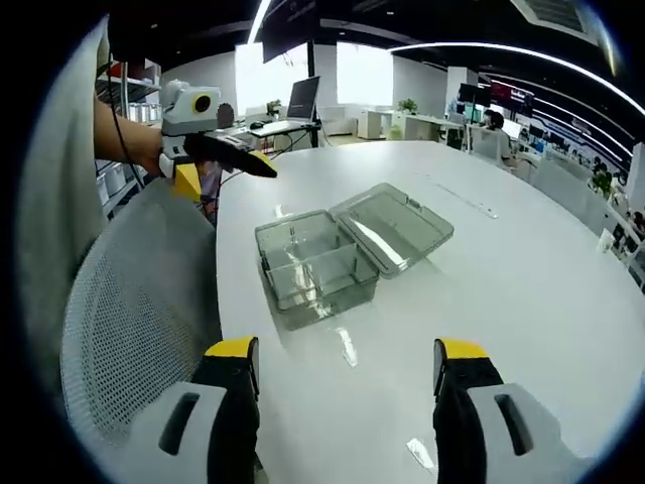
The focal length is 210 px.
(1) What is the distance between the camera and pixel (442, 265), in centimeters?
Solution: around 30.1 centimeters
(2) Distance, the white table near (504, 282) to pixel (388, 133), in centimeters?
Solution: around 434.5 centimeters
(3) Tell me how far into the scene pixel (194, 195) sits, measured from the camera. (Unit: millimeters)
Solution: around 132 millimeters
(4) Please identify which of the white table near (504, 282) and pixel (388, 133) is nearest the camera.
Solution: the white table near (504, 282)
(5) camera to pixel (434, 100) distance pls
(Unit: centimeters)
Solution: around 420.5 centimeters
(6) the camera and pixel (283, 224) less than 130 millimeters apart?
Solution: no
